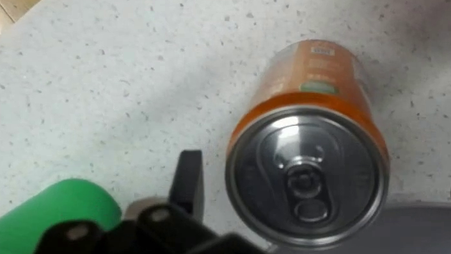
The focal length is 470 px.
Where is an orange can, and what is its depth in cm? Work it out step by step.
Location: (309, 161)
Opposite edges: (226, 165), (376, 127)
Apparent span = √((376 − 226)² + (165 − 127)²) = 155 px
Physical span ≈ 5.1 cm
Distance from the camera = focal length × physical span ÷ apparent span = 470 × 5.1 ÷ 155 = 15.5 cm
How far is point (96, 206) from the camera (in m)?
0.275
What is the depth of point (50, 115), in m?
0.278
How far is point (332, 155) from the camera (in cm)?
15.2
